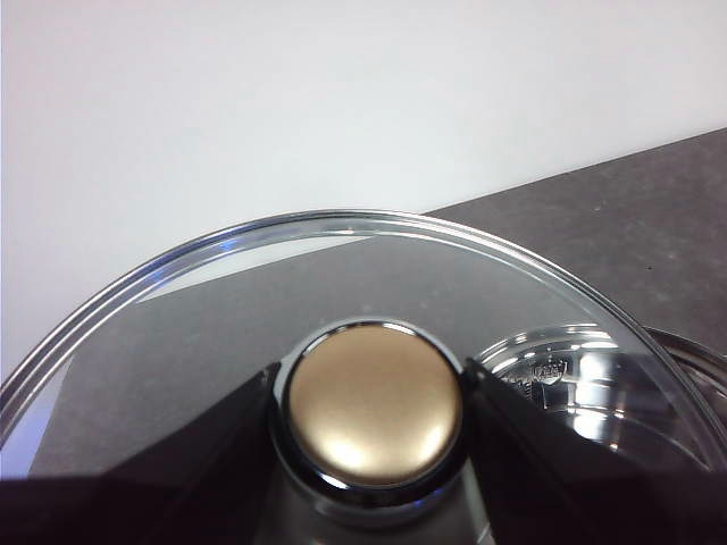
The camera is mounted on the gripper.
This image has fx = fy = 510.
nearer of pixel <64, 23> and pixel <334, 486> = pixel <334, 486>
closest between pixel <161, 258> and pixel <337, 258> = pixel <161, 258>
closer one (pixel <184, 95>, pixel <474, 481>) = pixel <474, 481>
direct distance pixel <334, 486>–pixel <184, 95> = 0.712 m
